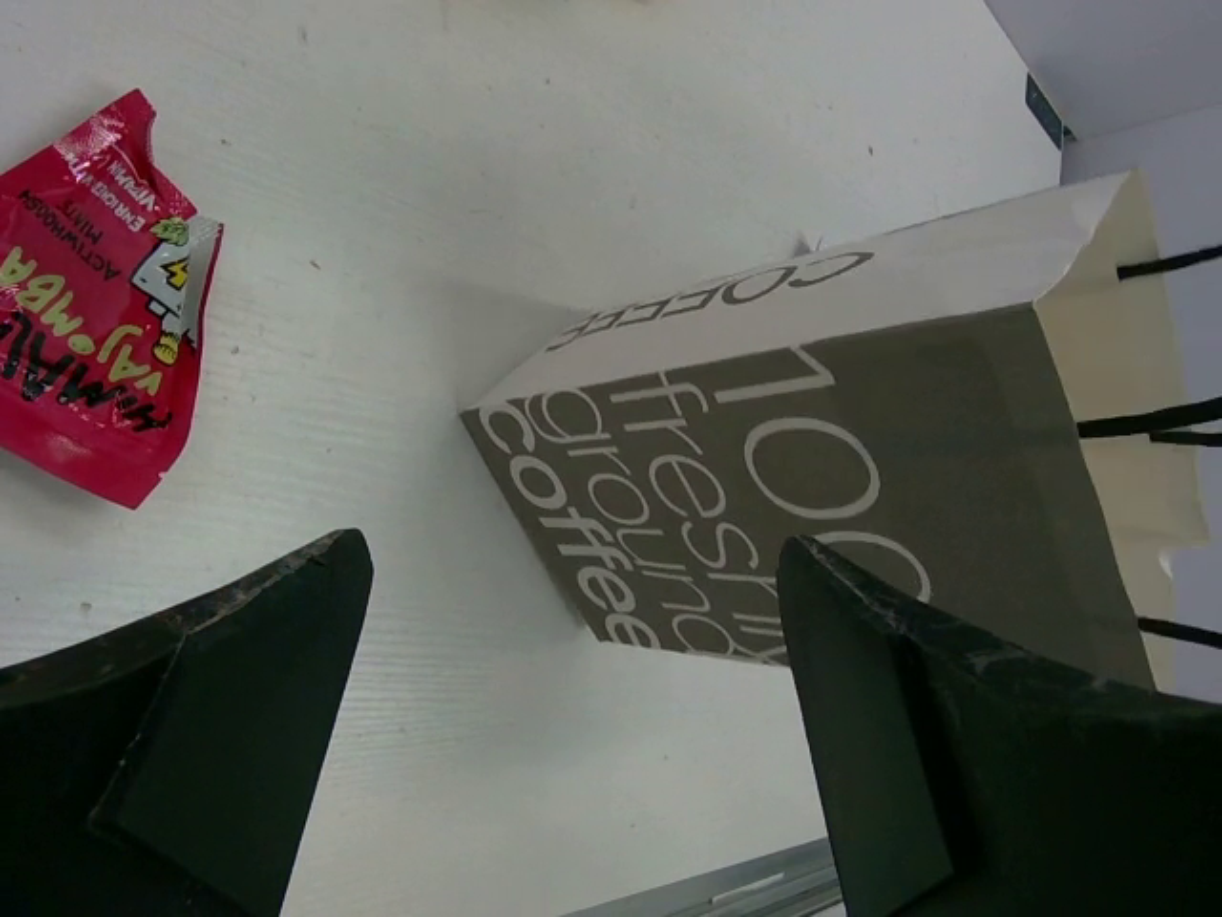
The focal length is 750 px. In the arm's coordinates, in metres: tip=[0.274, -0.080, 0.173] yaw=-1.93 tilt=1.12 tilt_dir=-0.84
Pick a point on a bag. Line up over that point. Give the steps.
Bag: at (881, 396)
Where the gripper would land: (275, 524)
Gap right in the image ≈ 0.076 m
Gap up in the image ≈ 0.035 m
Image right, in the arm's axes = (cos(yaw), sin(yaw)) = (cos(-1.93), sin(-1.93)) = (-0.352, -0.936)
Image up, in the arm's axes = (-sin(yaw), cos(yaw)) = (0.936, -0.352)
Move = gap right × image right + gap up × image up = 0.076 × (-0.352, -0.936) + 0.035 × (0.936, -0.352) = (0.006, -0.083) m
Goal = tip + move = (0.274, -0.080) + (0.006, -0.083) = (0.280, -0.163) m
Distance to move = √(0.006² + (-0.083)²) = 0.083 m
Already lined up (within 0.02 m)? 0.083 ≥ 0.02, so no
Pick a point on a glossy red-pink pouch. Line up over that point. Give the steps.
Glossy red-pink pouch: at (107, 253)
Where the gripper would land: (275, 524)
Gap right in the image ≈ -0.056 m
Gap up in the image ≈ 0.081 m
Image right, in the arm's axes = (cos(yaw), sin(yaw)) = (cos(-1.93), sin(-1.93)) = (-0.352, -0.936)
Image up, in the arm's axes = (-sin(yaw), cos(yaw)) = (0.936, -0.352)
Move = gap right × image right + gap up × image up = -0.056 × (-0.352, -0.936) + 0.081 × (0.936, -0.352) = (0.096, 0.024) m
Goal = tip + move = (0.274, -0.080) + (0.096, 0.024) = (0.370, -0.056) m
Distance to move = √(0.096² + 0.024²) = 0.099 m
Already lined up (within 0.02 m)? 0.099 ≥ 0.02, so no
